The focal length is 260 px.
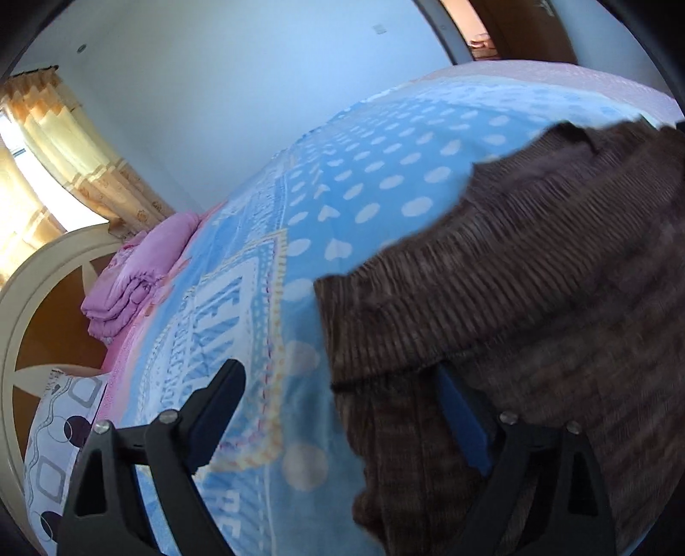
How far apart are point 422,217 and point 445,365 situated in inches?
5.85

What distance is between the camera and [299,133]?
67.79 inches

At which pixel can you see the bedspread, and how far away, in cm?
(385, 180), 29.8 cm

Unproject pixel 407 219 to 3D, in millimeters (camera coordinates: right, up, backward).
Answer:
(67, 67, -227)

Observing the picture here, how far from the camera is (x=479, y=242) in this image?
0.497ft

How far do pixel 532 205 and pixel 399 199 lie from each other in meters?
0.14

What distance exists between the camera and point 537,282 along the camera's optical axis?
107 mm

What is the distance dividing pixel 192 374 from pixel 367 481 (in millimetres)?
238

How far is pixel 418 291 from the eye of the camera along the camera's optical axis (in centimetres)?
15.6

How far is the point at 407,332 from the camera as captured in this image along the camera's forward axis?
140 millimetres

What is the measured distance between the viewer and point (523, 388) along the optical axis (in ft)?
0.28

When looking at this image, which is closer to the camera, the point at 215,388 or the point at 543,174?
the point at 215,388

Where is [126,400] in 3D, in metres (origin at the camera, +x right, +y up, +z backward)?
(-0.359, -0.189, -0.318)

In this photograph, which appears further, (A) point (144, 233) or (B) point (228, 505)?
(A) point (144, 233)

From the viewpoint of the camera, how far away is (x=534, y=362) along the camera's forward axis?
0.09 meters

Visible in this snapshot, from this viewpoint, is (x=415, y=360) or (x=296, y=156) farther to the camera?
(x=296, y=156)

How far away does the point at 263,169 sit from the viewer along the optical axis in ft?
3.22

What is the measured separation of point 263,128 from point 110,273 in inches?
59.51
